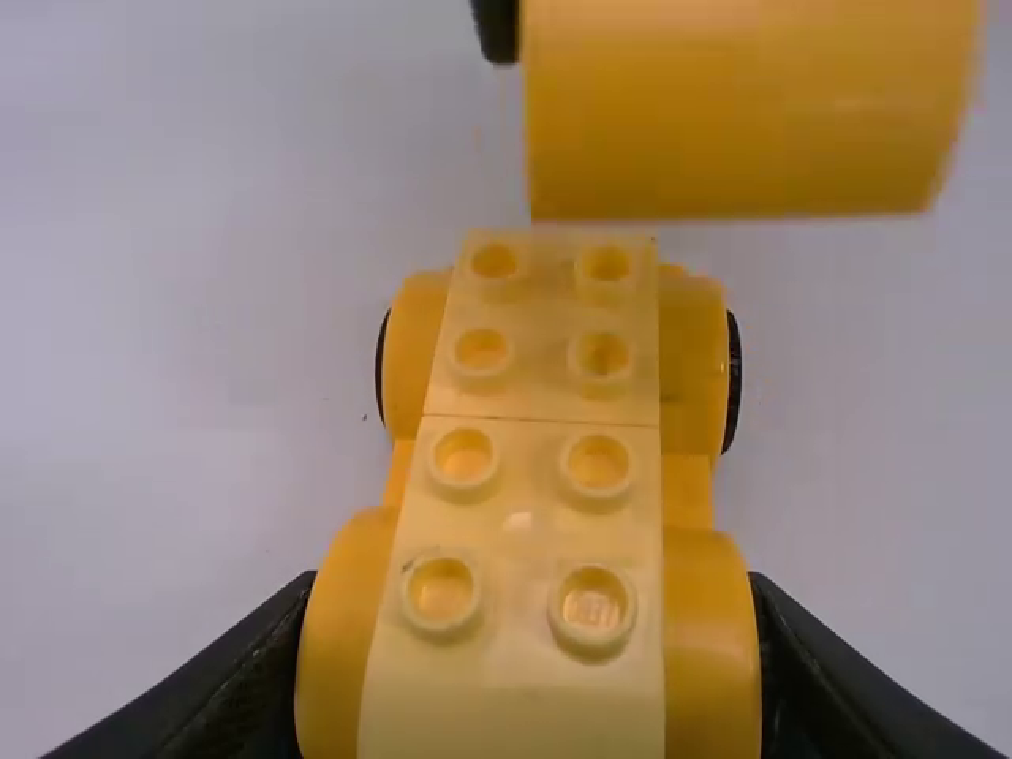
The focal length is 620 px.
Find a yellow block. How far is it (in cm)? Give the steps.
Position in the image: (672, 106)
Edges: (525, 109), (962, 109)
Span in pixels = 962 − 525 = 437 px
Physical span ≈ 3.1 cm
Distance from the camera = focal length × physical span ÷ span in pixels = 620 × 3.1 ÷ 437 = 4.4 cm
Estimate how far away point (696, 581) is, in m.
0.07
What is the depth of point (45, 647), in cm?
10.6
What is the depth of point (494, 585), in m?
0.07
